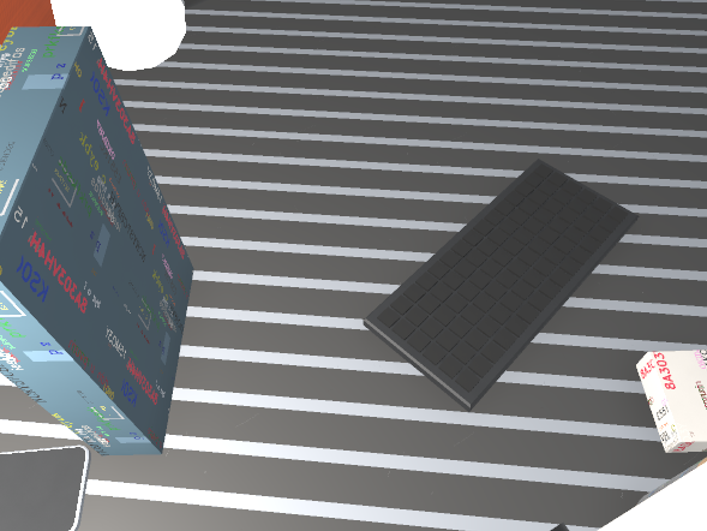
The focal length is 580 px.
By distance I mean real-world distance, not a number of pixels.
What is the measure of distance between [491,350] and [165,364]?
0.970 ft

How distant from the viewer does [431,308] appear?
558 millimetres

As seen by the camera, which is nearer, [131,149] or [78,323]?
[78,323]

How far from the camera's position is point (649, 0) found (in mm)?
890

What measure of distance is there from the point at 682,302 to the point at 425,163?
1.030 ft

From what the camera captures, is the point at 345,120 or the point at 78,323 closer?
the point at 78,323

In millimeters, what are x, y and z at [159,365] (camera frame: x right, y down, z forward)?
(-167, 86, 494)

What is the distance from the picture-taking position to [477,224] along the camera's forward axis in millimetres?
618

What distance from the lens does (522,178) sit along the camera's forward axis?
2.164ft

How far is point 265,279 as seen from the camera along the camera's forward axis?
0.601m

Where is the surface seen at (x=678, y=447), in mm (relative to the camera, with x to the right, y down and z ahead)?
(272, 152, 479)

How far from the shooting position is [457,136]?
2.368ft

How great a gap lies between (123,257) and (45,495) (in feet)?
0.711

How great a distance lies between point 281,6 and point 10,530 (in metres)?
0.769

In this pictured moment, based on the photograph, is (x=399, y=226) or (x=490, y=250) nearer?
(x=490, y=250)

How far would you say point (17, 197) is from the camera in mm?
293

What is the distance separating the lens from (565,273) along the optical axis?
0.580 m
